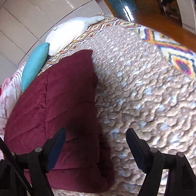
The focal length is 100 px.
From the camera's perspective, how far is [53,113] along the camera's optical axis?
175 mm

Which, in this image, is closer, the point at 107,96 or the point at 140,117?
the point at 140,117

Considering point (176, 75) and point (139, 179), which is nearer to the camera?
point (139, 179)

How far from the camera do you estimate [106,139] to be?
162mm

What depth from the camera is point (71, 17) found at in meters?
1.273

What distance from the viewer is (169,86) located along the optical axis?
14.5 centimetres

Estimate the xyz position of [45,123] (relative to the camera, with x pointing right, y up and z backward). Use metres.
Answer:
(-0.102, -0.050, -0.176)

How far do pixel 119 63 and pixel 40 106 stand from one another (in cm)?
22.1

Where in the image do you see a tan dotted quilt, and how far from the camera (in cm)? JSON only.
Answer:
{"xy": [147, 103], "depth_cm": 15.6}

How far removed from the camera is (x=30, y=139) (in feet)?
0.623

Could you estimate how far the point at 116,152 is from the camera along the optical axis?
14.1cm

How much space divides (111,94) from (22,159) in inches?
7.50

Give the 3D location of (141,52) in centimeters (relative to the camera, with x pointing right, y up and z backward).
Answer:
(11.2, 11.7, -22.4)

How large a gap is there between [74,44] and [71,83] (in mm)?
530

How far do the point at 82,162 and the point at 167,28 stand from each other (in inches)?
71.63

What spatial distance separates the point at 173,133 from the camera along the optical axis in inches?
4.33

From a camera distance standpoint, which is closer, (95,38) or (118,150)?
(118,150)

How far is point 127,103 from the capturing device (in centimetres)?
18.1
